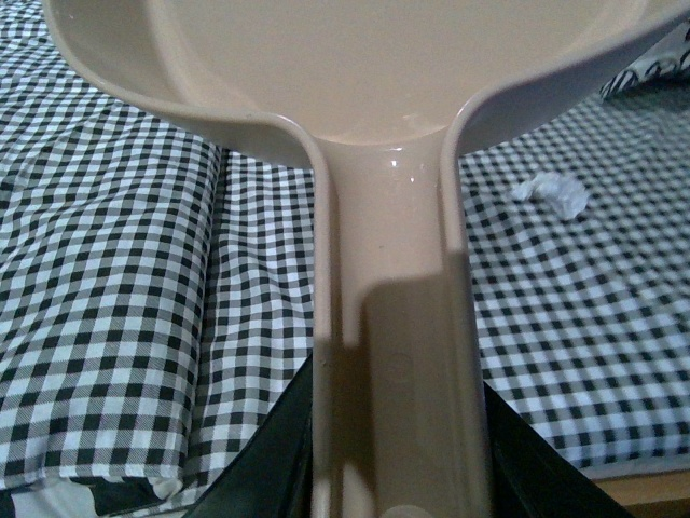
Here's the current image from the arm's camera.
[request] Based on this photo, what's the distance between the pinkish-beige dustpan seen at (x=367, y=76) and the spot at (x=175, y=287) (centimeters)? Roughly is fine. Number only.
[reply] 27
[request] Verify: the pinkish-beige dustpan seen at (x=367, y=76) has smaller depth from the camera than the spot at (x=179, y=389). Answer yes or no.
[reply] yes
[request] Calculate the distance from the spot at (x=343, y=473) to the spot at (x=74, y=370). (Unit: centimeters) Roughly is fine. Number only.
[reply] 29
[request] please estimate depth for the spot at (x=575, y=364)
(Unit: centimeters) Roughly is fine. Number only.
[reply] 39
[request] What's the distance to the spot at (x=477, y=140) from the camera position (centimeters)? Roughly is fine. Number only.
[reply] 11
[request] From where this photo was taken, how far away is the spot at (x=74, y=370) (centimeters)? Roughly is fine. Number only.
[reply] 30
[request] Tell me if the spot at (x=175, y=287) is beyond 20 cm from the camera. Answer yes or no.
[reply] yes
